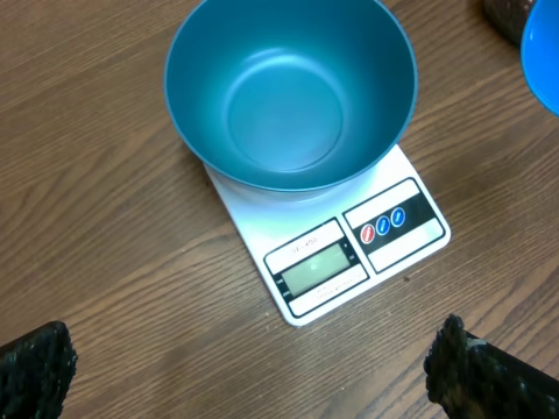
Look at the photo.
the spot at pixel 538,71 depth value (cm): 18.9
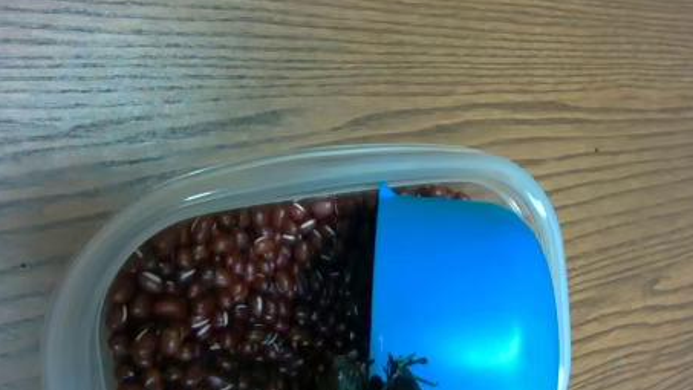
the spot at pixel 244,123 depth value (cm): 20.0
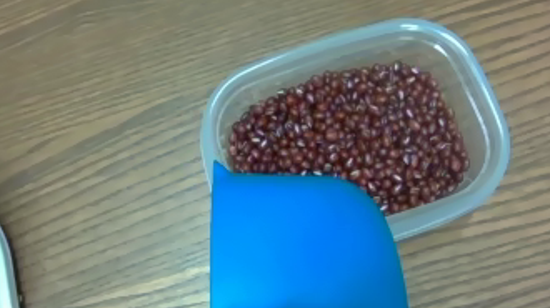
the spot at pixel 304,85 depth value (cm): 33.4
